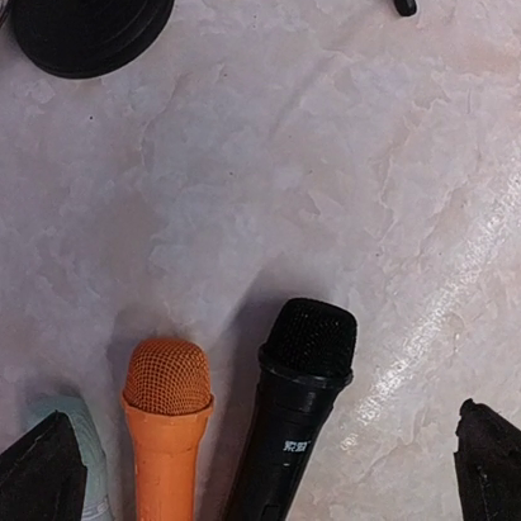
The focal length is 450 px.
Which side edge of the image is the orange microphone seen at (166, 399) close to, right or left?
left
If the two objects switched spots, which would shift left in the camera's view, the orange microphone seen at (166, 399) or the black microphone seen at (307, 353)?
the black microphone
